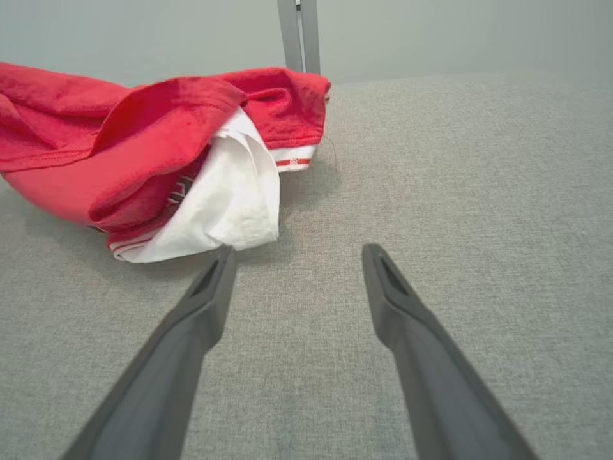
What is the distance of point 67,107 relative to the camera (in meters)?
0.23

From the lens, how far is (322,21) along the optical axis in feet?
2.12

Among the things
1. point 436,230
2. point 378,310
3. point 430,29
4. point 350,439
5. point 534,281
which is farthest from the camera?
point 430,29

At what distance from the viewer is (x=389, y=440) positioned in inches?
6.16

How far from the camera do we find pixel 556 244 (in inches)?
8.45

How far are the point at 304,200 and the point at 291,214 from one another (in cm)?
1.8

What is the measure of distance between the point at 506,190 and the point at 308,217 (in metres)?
0.15

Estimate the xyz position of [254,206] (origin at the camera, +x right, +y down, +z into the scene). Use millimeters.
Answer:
(-33, -15, 199)

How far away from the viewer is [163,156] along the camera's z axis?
0.20 m

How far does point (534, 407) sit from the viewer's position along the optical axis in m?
0.16

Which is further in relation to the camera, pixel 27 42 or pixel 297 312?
pixel 27 42

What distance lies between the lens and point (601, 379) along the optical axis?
165 millimetres

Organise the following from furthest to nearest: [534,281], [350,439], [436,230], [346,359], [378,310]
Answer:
[436,230] → [534,281] → [346,359] → [350,439] → [378,310]

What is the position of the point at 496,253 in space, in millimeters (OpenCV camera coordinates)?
(124, 16, 213)

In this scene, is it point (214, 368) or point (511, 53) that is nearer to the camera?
point (214, 368)

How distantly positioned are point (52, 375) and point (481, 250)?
288 mm

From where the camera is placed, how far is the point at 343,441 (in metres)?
0.16

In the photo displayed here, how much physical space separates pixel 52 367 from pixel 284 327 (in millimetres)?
151

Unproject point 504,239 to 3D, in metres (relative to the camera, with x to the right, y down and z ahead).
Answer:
(0.133, 0.007, 0.220)

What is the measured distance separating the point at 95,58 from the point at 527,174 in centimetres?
86.3

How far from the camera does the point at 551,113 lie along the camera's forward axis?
0.33 meters

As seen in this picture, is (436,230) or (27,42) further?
(27,42)

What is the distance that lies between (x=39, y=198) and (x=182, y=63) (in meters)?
0.61
